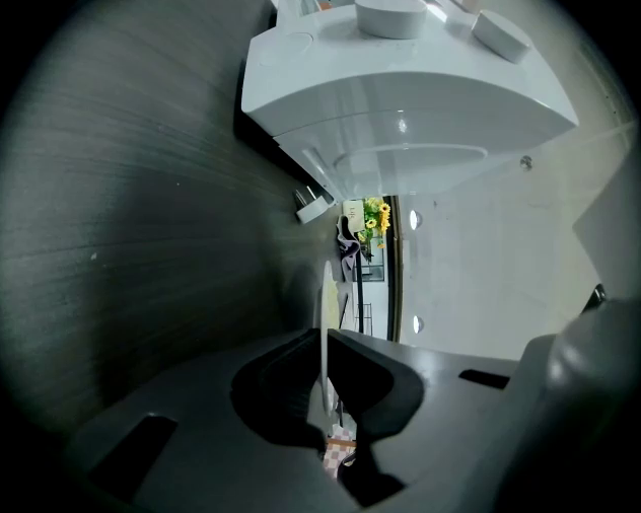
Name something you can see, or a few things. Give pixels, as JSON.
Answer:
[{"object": "white appliance", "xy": [403, 87]}]

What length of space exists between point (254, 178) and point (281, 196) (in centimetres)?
3.8

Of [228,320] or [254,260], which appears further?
[254,260]

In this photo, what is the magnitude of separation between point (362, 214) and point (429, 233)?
4902 millimetres

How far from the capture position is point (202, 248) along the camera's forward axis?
2.41 inches

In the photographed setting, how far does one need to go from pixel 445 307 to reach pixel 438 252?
5.074 feet

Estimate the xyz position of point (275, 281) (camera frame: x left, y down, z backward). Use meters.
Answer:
(0.036, 0.020, -0.119)

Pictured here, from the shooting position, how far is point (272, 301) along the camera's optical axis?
4.43 inches

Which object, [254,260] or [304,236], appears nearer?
[254,260]

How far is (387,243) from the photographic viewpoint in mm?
774

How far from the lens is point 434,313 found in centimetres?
383.5

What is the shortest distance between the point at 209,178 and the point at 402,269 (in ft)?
2.798

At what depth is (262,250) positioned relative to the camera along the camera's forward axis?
10.5 centimetres

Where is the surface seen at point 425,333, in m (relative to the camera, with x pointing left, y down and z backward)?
(-3.337, 2.425, -4.010)

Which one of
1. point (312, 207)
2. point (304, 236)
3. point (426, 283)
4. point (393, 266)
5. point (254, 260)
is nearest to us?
point (254, 260)

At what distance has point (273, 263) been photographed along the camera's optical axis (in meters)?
0.118

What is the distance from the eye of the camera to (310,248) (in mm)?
205

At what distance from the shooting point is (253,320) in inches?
3.51
